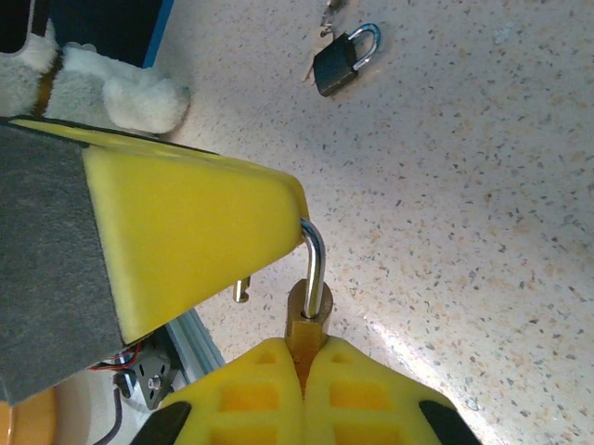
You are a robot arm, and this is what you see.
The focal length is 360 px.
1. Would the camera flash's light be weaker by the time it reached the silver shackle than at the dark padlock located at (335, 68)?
No.
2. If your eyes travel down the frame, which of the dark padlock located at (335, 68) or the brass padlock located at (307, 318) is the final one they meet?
The brass padlock.
